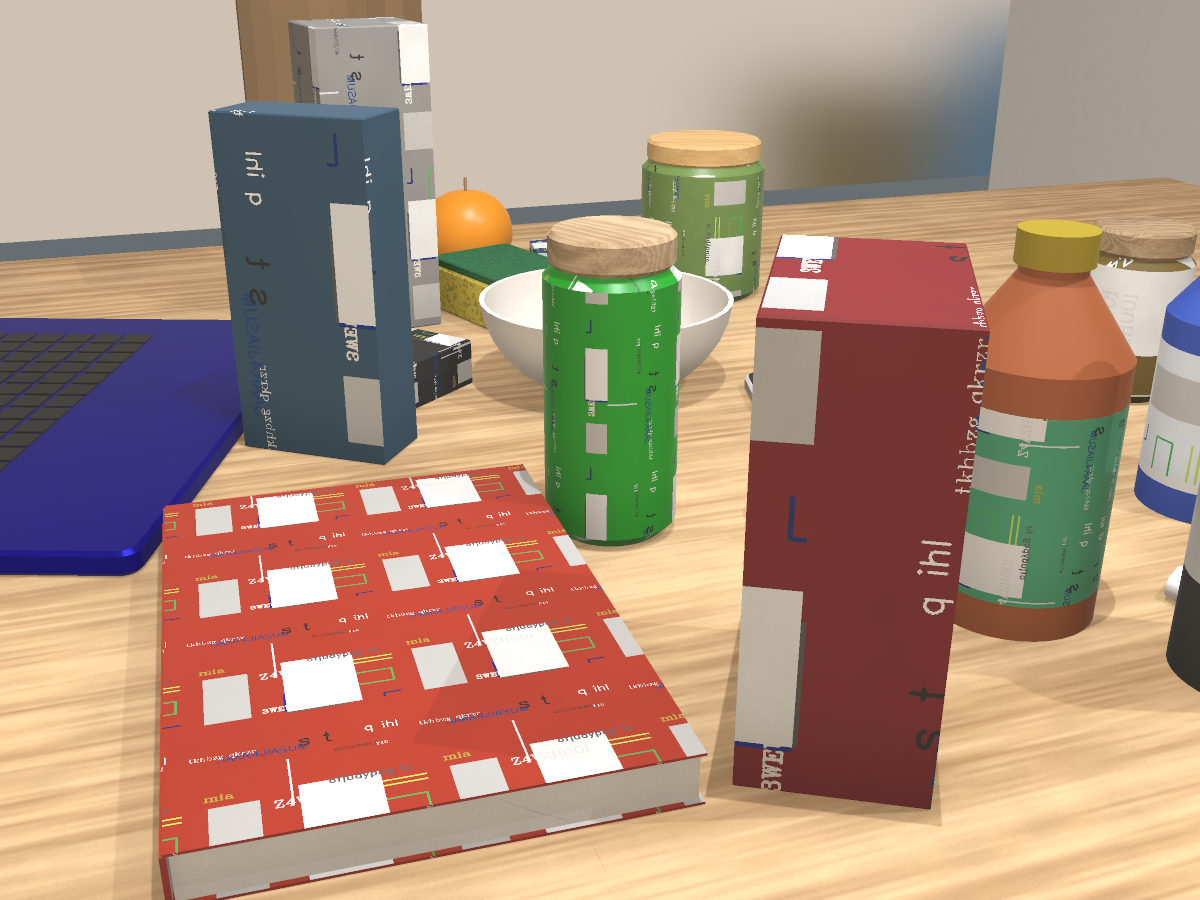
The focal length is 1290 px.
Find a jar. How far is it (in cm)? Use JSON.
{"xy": [611, 377], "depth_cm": 54.1}
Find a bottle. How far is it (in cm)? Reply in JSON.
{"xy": [1045, 442], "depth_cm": 47.2}
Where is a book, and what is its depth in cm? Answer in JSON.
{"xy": [394, 684], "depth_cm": 43.9}
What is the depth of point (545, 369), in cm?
56.2
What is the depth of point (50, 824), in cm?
40.1
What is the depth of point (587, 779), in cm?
39.6
